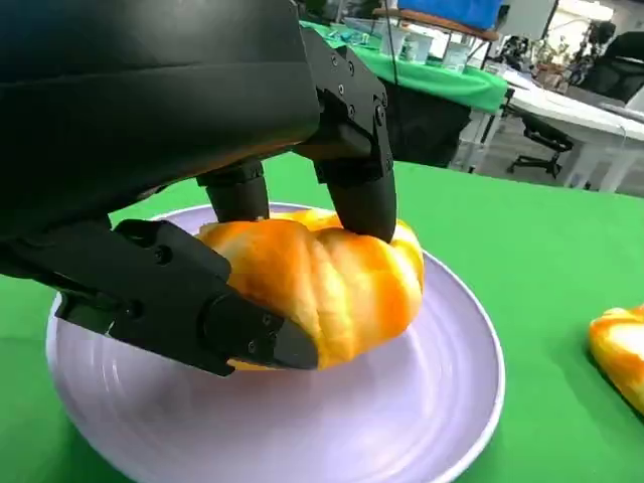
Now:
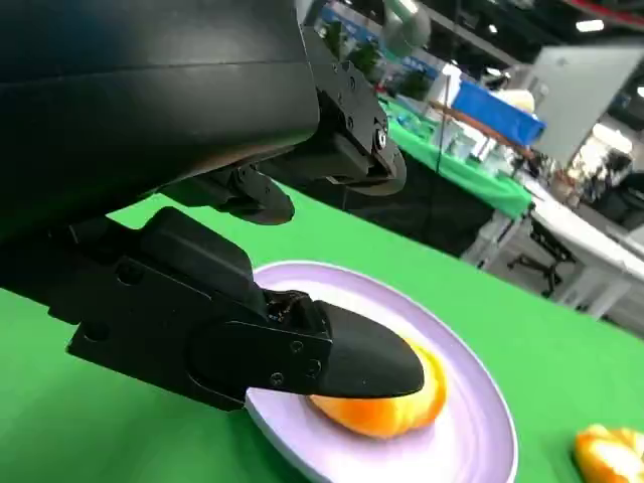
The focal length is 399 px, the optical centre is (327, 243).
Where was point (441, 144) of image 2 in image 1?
[393, 50]
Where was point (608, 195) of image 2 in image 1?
[598, 70]
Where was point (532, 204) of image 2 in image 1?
[510, 90]
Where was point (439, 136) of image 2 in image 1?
[388, 41]
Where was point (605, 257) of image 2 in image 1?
[600, 126]
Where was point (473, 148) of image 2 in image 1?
[430, 46]
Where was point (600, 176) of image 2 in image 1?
[585, 53]
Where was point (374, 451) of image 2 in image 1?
[306, 418]
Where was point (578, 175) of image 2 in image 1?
[562, 60]
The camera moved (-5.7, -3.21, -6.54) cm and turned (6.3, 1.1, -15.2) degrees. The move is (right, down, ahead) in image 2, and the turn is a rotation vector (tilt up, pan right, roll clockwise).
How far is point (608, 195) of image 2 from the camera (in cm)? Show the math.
Same point in image 1: (598, 70)
Lens distortion: small
Corrected for the turn = (598, 70) rotated by (-6.3, -1.1, 15.2) degrees = (608, 193)
Disparity in y = 193 - 195 = -2 px, too small to triangulate
Depth: about 326.6 cm
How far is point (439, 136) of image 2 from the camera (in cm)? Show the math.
Same point in image 1: (388, 41)
Lens distortion: small
Corrected for the turn = (388, 41) rotated by (-6.3, -1.1, 15.2) degrees = (420, 114)
Disparity in y = 114 - 136 = -22 px
Pixels from centre = 114 - 243 = -129 px
Depth = (focal length * move down - pixels from centre * move ahead) / disparity = (399 * (-3.21) - (-129) * (-6.54)) / (-22) = (-1280.79 - 843.66) / (-22) = -2124.45 / (-22) = 96.6 cm
